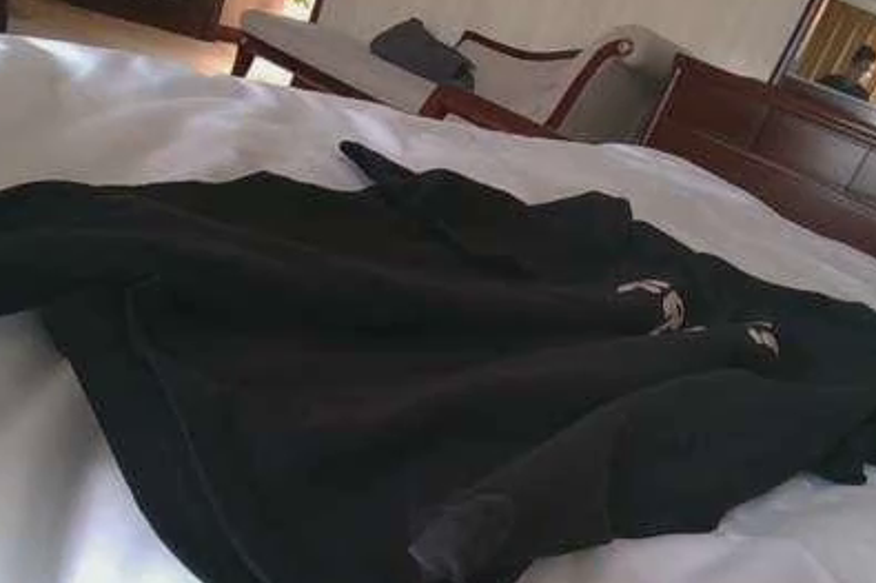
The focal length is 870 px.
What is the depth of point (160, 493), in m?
0.274
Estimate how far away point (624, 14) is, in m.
3.717
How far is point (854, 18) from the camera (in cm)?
321.7
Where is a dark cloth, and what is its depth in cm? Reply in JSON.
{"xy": [409, 47], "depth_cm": 393.5}
